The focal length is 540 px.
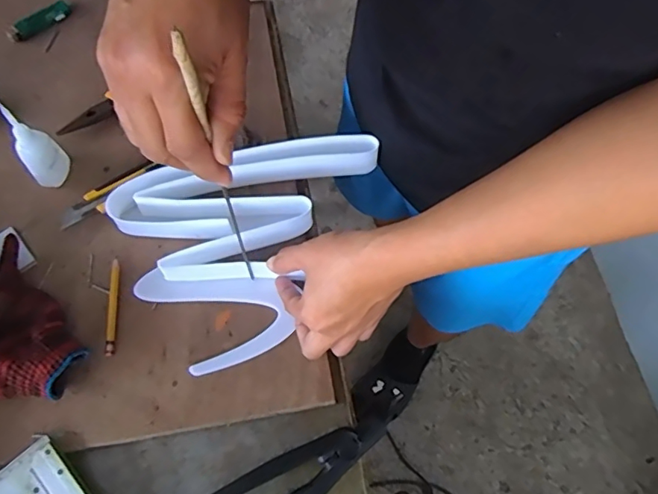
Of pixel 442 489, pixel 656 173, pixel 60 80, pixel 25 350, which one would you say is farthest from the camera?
pixel 442 489

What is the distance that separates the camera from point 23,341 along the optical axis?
50.2 cm

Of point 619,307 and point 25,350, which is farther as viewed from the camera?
point 619,307

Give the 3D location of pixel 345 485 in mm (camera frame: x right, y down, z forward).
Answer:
(15, 215, 483)

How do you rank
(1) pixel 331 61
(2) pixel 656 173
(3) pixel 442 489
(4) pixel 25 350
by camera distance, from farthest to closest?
(1) pixel 331 61 → (3) pixel 442 489 → (4) pixel 25 350 → (2) pixel 656 173

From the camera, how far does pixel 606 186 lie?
0.299 meters

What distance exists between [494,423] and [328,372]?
2.803 ft

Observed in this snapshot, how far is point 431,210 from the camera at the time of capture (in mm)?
392

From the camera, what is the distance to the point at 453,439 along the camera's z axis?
1200mm

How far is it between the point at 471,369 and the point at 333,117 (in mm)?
793

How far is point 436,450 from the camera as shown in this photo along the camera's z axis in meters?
1.186

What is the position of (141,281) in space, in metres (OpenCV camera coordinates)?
(-0.188, 0.035, 0.538)

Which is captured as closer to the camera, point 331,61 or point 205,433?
point 205,433

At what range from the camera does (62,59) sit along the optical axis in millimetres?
664

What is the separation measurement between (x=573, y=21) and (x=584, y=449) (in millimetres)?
1188

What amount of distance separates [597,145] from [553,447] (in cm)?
107.7

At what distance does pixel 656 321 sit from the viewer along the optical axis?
1.168 metres

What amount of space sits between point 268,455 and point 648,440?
1.051 meters

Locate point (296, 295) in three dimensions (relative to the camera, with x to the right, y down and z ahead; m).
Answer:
(-0.030, 0.044, 0.492)

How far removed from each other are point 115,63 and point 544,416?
121.7 centimetres

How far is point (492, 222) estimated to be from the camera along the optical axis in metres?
0.352

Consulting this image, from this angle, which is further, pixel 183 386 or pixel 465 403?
pixel 465 403

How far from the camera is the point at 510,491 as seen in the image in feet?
3.800
